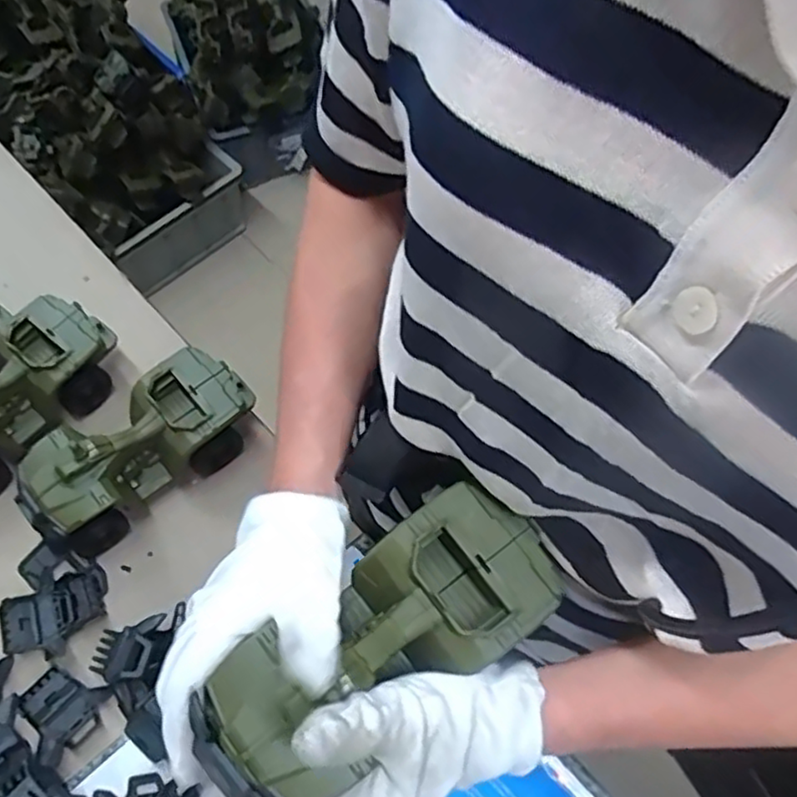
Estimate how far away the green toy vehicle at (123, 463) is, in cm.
53.8
